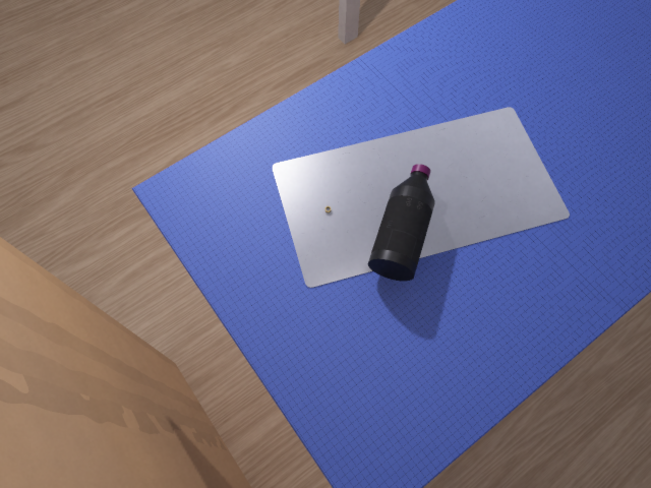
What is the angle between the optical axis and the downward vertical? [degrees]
around 24°
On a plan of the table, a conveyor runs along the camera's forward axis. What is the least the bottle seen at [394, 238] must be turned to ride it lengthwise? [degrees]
around 19°
